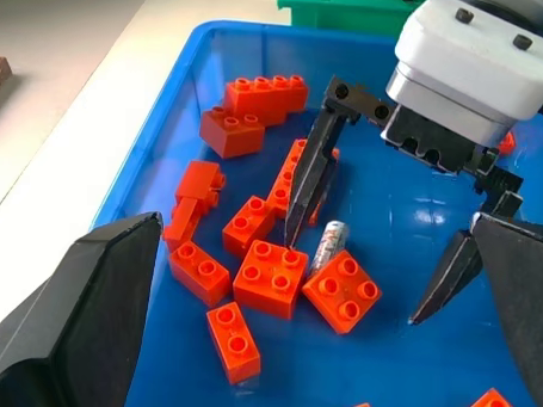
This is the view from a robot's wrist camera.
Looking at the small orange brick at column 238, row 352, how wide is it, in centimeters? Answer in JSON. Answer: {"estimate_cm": 1.5}
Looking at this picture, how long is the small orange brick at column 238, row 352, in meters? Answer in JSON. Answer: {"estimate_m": 0.031}
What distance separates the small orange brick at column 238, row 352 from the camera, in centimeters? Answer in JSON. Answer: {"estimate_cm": 18.6}
